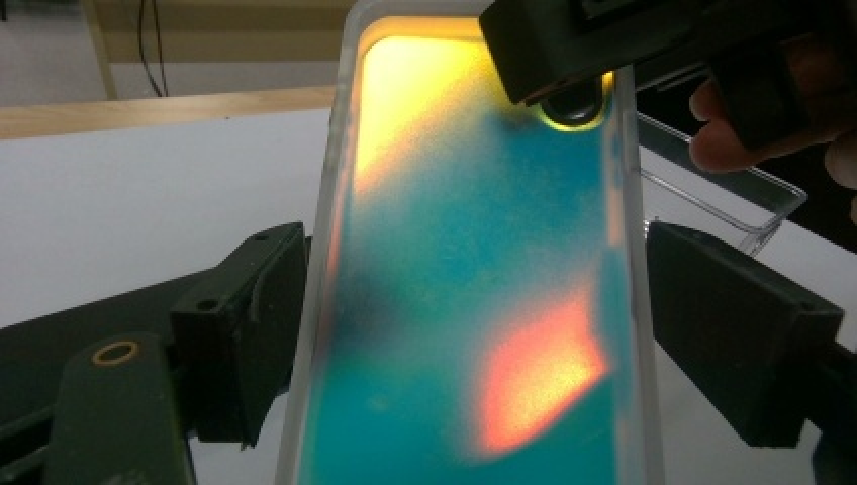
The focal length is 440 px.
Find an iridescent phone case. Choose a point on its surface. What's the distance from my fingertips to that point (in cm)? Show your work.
Where the fingertips would meet: at (467, 250), depth ≈ 11.2 cm
Iridescent phone case: at (471, 380), depth ≈ 8.0 cm
Forward = object depth - fingertip depth = 8.0 - 11.2 = -3.2 cm
Right of the fingertips ≈ -0.2 cm
Down from the fingertips ≈ 2.3 cm
Total distance = √(forward² + right² + down²) = √((-3.2)² + (-0.2)² + 2.3²) = 3.9 cm
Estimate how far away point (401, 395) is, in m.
0.079
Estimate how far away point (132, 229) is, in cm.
24.6
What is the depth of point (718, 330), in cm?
7.7
